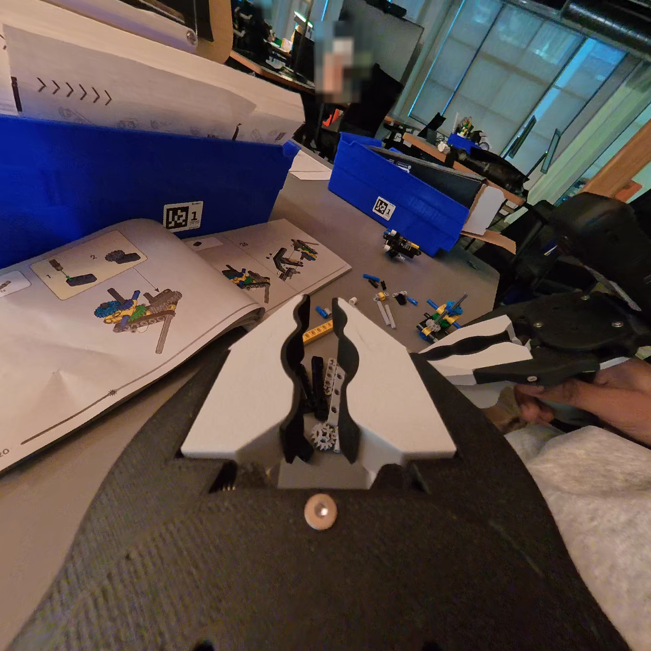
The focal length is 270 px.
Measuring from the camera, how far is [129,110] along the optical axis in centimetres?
17.4

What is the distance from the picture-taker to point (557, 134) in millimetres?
2362

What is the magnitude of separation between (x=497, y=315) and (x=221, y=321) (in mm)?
240

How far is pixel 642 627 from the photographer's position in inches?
4.91

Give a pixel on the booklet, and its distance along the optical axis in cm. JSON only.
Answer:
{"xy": [105, 317], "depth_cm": 17.8}

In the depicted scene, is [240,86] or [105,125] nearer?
[105,125]

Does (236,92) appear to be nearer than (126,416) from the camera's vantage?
No

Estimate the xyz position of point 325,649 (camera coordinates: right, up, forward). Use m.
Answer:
(0.000, -0.043, 0.037)

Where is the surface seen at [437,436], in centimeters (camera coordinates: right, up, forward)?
(2.8, -2.7, 6.8)

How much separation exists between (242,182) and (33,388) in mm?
241

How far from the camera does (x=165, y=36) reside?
298 mm

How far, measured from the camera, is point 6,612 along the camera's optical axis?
10.0cm

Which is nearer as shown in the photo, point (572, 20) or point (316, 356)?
point (316, 356)

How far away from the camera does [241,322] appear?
212 millimetres

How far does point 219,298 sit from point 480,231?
20.40 inches

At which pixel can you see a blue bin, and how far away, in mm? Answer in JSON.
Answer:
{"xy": [141, 176], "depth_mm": 204}

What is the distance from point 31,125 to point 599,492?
1.259ft

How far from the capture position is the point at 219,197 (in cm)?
27.9

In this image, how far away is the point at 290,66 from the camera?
10.488ft
